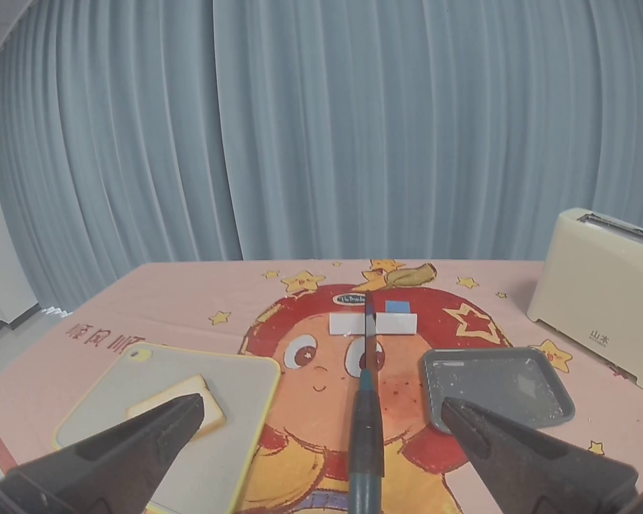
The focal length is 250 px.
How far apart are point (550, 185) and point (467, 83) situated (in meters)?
0.535

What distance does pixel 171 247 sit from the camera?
1241 mm

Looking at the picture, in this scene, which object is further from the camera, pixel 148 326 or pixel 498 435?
pixel 148 326

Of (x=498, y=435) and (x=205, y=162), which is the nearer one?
(x=498, y=435)

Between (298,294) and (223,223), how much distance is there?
80.3cm

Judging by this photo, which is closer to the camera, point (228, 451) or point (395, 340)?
point (228, 451)

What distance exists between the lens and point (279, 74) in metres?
0.843

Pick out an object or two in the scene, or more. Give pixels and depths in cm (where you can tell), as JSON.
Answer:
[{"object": "cream toaster", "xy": [621, 292]}, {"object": "knife", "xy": [366, 448], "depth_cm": 13.5}, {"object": "grey plate", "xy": [495, 384], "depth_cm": 21.4}]

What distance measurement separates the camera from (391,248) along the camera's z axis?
1.038m

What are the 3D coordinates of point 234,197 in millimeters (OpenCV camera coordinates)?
(-362, -253, 1023)

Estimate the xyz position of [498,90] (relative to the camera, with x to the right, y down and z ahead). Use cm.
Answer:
(64.7, -63.0, 72.3)

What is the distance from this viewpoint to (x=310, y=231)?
3.587 feet

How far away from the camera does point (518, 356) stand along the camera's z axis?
23.8 centimetres

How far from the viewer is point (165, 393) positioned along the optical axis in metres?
0.230

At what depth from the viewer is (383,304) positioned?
0.385 meters

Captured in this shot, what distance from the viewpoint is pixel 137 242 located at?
128.4 centimetres

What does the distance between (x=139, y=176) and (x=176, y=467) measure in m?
1.409

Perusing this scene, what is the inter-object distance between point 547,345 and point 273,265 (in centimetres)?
52.0
